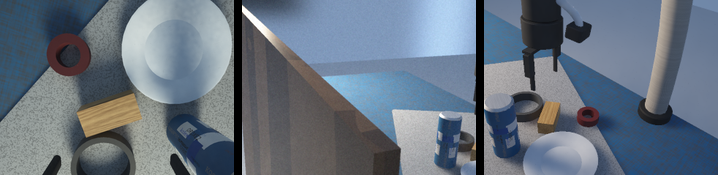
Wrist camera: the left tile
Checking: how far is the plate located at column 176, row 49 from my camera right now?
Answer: 9 inches
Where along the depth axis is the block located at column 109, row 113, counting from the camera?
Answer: 8 inches
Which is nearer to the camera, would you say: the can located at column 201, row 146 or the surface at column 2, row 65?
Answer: the can located at column 201, row 146
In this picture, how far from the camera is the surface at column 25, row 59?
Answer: 9 inches
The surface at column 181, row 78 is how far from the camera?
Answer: 9 inches
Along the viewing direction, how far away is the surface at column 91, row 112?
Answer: 8 inches
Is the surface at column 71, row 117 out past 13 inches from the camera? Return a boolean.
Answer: false
